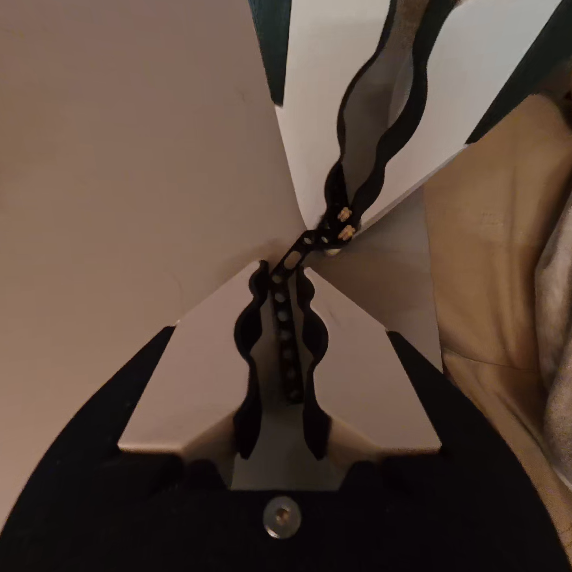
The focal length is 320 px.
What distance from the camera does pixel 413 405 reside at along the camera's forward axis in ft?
0.234

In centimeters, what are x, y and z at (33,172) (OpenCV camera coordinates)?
(-11.8, -5.3, 15.2)

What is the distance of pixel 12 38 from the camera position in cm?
16.8

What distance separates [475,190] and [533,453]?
17.4 cm

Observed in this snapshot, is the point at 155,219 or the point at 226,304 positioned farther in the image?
the point at 155,219

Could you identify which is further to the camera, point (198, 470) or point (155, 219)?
point (155, 219)

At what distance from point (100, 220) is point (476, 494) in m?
0.168

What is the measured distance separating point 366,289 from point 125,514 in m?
0.132

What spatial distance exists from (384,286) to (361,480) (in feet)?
0.376

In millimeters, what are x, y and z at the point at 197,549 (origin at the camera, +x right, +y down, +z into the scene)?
(-13, 39, 45)

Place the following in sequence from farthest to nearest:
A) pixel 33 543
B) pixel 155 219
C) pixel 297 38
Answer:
pixel 155 219 → pixel 297 38 → pixel 33 543

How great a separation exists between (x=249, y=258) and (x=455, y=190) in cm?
16.2

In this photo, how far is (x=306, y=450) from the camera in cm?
13.5

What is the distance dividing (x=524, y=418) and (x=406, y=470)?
7.87 inches

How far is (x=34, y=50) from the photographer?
0.168 metres

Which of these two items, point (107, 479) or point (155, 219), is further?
point (155, 219)

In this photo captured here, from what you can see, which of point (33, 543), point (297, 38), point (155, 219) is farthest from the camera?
point (155, 219)

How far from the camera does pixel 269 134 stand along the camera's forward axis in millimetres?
174

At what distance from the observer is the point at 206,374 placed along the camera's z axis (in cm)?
8.0

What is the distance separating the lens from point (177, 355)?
3.36 inches

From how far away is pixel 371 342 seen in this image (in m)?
0.090

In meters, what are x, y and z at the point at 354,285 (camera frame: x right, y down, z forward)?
(0.034, 0.000, 0.158)

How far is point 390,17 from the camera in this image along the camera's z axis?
0.085 meters
